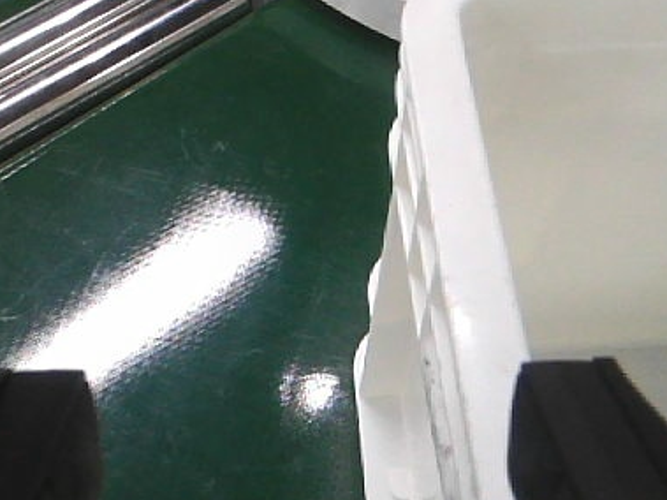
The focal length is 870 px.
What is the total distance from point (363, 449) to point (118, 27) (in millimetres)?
291

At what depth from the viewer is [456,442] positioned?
172 millimetres

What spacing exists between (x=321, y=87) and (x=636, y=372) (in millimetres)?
223

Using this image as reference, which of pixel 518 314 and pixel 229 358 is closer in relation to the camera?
pixel 518 314

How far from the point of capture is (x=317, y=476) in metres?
0.379

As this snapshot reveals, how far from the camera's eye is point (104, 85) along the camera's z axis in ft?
1.612

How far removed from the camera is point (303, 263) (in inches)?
16.96

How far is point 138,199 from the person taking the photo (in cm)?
44.6

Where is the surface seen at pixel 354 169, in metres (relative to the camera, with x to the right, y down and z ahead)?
(0.011, -0.043, 0.461)

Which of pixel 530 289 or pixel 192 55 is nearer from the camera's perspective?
pixel 530 289

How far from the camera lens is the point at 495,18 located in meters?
0.221

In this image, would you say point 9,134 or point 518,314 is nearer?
point 518,314

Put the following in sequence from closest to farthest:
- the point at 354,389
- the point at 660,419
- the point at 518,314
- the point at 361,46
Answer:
the point at 660,419
the point at 518,314
the point at 354,389
the point at 361,46

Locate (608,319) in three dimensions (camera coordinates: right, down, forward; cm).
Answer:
(11.7, 3.0, 38.1)

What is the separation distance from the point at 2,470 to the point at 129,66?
0.437m

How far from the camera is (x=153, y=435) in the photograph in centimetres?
38.4

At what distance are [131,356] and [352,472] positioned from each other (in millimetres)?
114

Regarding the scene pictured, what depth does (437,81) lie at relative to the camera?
20.0 centimetres

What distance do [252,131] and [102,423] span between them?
6.90 inches

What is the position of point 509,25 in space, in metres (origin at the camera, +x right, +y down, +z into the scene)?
(0.045, -0.058, 0.224)

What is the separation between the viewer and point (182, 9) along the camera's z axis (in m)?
0.518

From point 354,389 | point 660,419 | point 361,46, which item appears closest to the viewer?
point 660,419

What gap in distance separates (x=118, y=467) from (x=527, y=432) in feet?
0.998
